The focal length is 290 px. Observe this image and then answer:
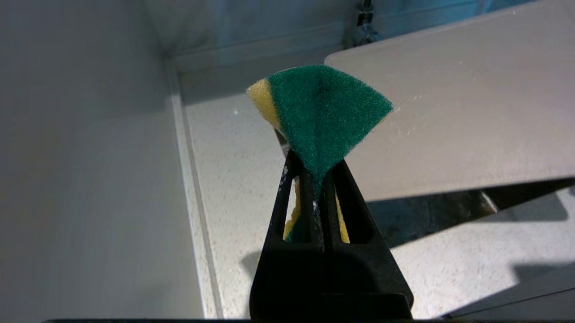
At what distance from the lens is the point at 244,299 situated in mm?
395

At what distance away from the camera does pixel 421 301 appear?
38.5cm

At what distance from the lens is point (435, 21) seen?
0.732 metres

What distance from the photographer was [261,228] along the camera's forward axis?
0.451 m

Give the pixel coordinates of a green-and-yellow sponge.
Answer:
(321,107)
